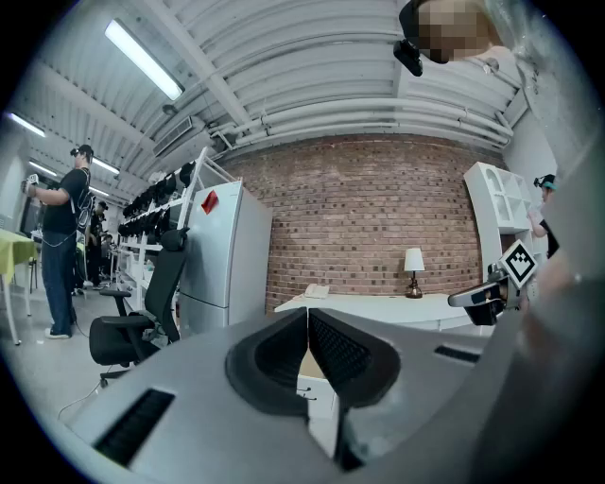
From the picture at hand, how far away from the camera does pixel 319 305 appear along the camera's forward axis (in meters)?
0.823

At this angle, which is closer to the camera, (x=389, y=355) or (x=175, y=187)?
(x=389, y=355)

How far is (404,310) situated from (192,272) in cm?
137.0

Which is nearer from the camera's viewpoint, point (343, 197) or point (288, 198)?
point (343, 197)

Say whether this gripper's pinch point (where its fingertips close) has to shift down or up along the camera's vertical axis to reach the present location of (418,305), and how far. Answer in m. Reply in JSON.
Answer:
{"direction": "down", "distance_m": 0.340}

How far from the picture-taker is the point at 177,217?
4.335 ft

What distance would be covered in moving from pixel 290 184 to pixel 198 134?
1489 mm

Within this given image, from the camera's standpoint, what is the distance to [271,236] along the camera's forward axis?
143.0 centimetres

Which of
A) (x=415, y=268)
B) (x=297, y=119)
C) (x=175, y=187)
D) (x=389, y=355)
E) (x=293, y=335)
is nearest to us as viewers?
(x=389, y=355)

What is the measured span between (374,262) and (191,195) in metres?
1.683

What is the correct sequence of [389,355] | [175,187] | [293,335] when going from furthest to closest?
[175,187]
[293,335]
[389,355]

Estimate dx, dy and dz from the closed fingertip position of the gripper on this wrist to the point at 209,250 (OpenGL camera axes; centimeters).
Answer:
(-64.4, -0.6, -73.7)

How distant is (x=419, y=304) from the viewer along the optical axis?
707 millimetres

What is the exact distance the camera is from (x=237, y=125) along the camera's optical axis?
56.43 inches

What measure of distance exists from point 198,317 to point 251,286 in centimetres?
45.2

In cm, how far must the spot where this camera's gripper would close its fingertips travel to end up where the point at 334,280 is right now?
116.0

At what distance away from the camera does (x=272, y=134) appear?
1.471 meters

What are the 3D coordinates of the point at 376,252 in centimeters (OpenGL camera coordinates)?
(62.1, -10.2, -116.0)

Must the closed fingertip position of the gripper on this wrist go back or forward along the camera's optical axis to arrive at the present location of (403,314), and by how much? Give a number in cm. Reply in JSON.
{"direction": "forward", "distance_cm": 47.5}

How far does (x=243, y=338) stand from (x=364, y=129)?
2065mm

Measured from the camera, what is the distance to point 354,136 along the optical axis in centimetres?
143.4

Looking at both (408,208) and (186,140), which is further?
(186,140)

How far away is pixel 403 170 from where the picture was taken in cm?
122.5

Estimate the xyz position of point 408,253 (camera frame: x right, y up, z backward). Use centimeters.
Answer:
(81.6, -10.0, -97.9)

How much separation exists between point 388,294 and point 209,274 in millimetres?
1372

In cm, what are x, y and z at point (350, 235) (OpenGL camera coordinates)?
(40.4, 4.7, -124.3)

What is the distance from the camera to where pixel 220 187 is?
93.1 cm
